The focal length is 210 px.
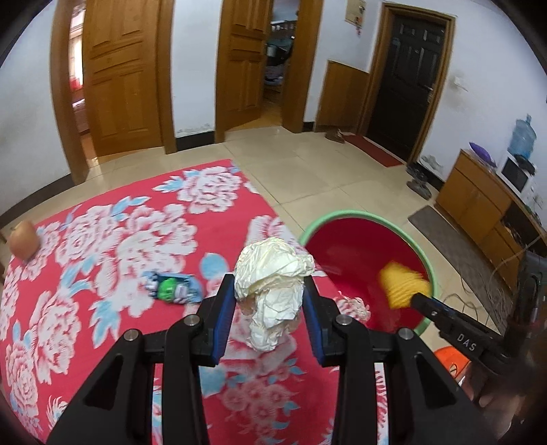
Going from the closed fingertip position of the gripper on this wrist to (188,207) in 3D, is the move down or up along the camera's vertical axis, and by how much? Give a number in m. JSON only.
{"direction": "up", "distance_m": 0.064}

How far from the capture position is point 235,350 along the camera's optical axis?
17.1 centimetres

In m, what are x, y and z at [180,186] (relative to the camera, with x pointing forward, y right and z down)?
(0.340, -0.158, -0.070)

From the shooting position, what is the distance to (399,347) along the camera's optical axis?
56 millimetres

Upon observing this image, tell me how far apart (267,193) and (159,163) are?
3.056 feet

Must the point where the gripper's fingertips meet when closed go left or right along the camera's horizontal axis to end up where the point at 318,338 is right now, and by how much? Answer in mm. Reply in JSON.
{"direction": "right", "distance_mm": 18}

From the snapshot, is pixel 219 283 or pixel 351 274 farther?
pixel 351 274

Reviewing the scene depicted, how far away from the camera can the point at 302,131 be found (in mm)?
2196

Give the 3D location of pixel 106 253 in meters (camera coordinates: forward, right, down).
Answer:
(0.220, -0.224, 0.037)

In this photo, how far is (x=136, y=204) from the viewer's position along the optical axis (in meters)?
0.296

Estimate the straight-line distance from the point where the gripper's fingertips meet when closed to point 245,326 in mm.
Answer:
90

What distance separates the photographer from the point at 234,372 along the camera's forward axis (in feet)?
0.506

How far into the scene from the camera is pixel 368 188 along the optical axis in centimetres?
147.5

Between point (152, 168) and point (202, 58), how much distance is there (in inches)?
37.10

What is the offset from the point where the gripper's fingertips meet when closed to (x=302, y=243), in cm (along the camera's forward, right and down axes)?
(17.9, 4.7, -0.9)

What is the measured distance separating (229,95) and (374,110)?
1.853 metres

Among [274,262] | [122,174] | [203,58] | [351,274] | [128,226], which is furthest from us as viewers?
[122,174]

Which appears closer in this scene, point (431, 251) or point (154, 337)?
point (154, 337)

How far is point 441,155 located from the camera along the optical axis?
1576 millimetres

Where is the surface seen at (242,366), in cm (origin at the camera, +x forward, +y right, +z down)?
(16.0, -2.6, 12.7)

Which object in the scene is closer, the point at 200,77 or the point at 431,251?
the point at 431,251

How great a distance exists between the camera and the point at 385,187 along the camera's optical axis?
1536mm

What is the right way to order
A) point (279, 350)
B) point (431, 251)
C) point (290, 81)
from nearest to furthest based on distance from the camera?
point (279, 350) → point (431, 251) → point (290, 81)

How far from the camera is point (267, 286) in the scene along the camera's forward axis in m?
0.102

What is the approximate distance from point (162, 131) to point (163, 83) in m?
0.414

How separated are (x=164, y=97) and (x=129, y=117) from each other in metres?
0.458

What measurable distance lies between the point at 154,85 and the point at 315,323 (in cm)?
192.7
